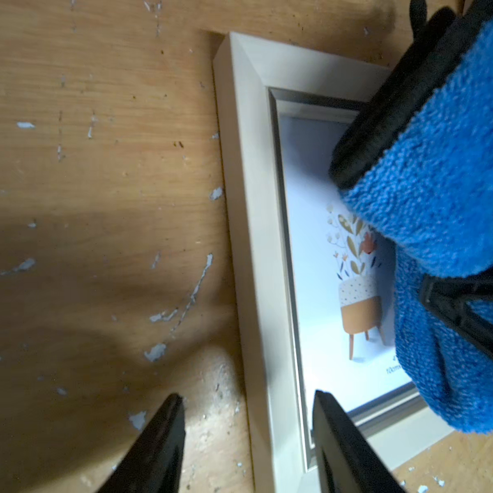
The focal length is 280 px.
With the gripper as reference, the blue cloth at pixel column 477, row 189 sits to the right.
To face the blue cloth head-on, the arm should shift in its camera frame up.
To be level with the blue cloth, the gripper must still advance 2 cm.
